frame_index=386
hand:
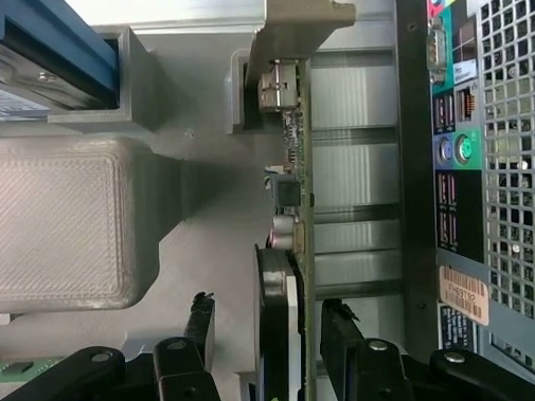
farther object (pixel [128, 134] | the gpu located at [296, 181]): Pixel [128, 134]
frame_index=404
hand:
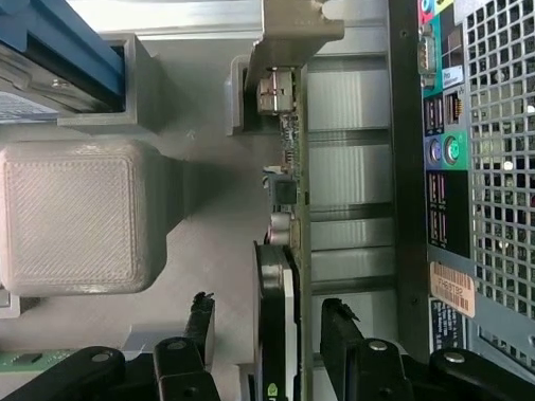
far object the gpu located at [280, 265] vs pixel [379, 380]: The gpu located at [280, 265]
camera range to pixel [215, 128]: 21.3 cm
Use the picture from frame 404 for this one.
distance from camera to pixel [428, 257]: 21.2 cm
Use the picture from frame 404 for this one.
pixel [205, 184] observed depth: 21.5 cm
